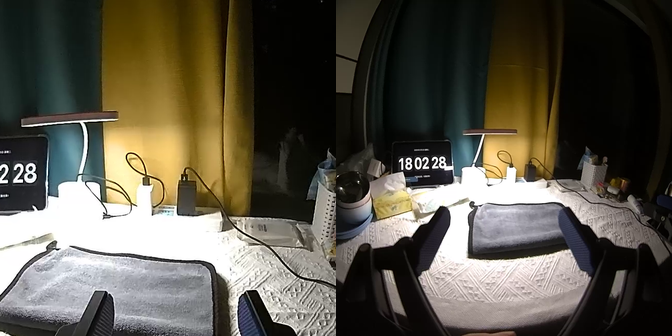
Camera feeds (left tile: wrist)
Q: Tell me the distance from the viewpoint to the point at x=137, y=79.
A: 61.4 cm.
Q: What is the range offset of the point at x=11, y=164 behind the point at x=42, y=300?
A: 29.0 cm.
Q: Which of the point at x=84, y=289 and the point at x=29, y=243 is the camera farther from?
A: The point at x=29, y=243.
